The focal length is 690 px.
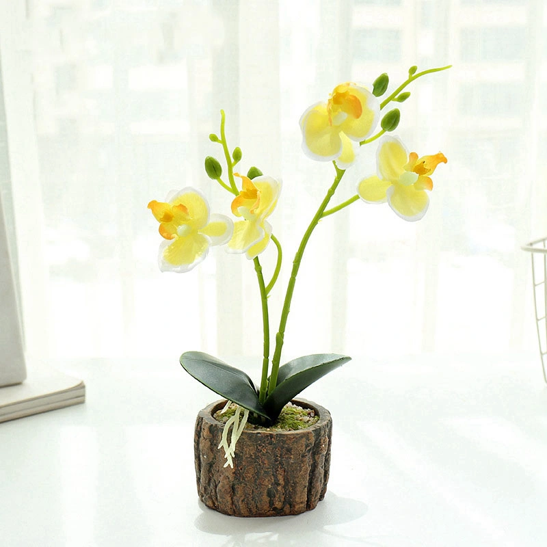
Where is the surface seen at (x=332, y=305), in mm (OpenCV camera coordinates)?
(132, 71, 1537)

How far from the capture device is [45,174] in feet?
4.90

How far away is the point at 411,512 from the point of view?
60 centimetres

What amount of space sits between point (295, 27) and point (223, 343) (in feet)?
2.28

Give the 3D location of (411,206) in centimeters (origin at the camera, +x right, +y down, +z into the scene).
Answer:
(11, -5, 53)

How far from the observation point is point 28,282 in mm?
1537

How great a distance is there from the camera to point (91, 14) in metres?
1.42

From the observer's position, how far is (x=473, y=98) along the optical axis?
4.93ft

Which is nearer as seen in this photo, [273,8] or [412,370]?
[412,370]

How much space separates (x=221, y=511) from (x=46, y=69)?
115 cm

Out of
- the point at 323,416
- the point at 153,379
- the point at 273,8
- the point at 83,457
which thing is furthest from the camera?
the point at 273,8

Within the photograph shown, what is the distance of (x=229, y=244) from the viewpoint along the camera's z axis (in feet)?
1.80

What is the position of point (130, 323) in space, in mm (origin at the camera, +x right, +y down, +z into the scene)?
(-322, 111, 1548)

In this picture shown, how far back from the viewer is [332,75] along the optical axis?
4.79 feet

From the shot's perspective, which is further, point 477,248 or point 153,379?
point 477,248

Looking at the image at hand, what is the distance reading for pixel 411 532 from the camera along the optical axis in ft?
1.86

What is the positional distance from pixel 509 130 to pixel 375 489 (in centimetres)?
111

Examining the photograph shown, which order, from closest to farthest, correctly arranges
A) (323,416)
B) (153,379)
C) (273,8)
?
(323,416), (153,379), (273,8)

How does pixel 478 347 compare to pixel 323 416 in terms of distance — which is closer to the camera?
pixel 323 416

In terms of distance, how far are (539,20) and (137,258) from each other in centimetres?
101

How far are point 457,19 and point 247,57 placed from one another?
1.49ft

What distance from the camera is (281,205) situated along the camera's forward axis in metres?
1.49

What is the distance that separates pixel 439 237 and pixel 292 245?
0.33 meters
